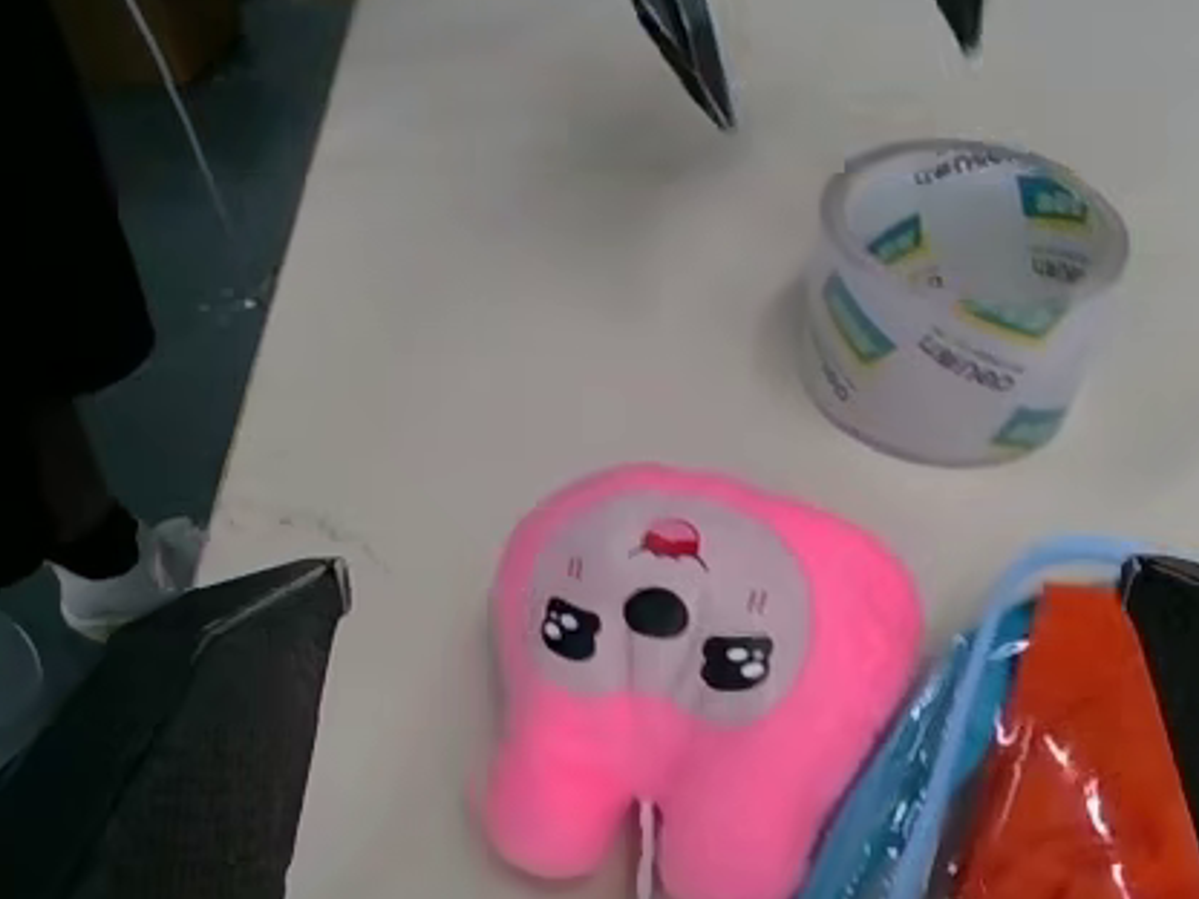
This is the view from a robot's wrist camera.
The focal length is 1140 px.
Input: check: width of the tape roll seen at 1015,229 < 20 centimetres?
Output: Yes.
Input: Which is nearer to the camera, would you say: the pink plush toy seen at 707,646 or the tape roll seen at 1015,229?
Output: The pink plush toy.
